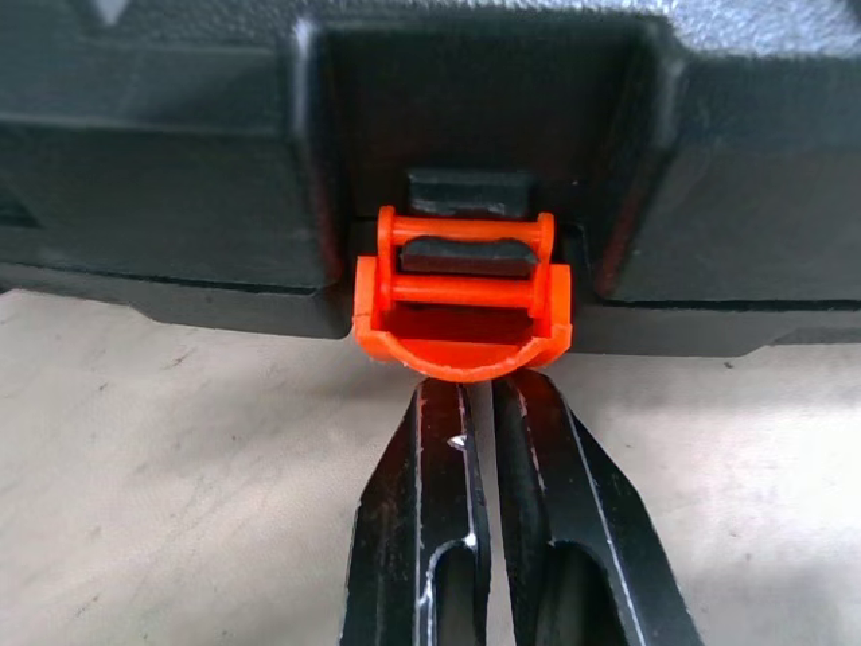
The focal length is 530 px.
Range to the small orange latch at (459, 329)? Answer in a sentence.
Answer: I'd estimate 3 in.
Can you estimate how wide the small orange latch at (459, 329) actually is? Tell me briefly.
Answer: 1 in, roughly.
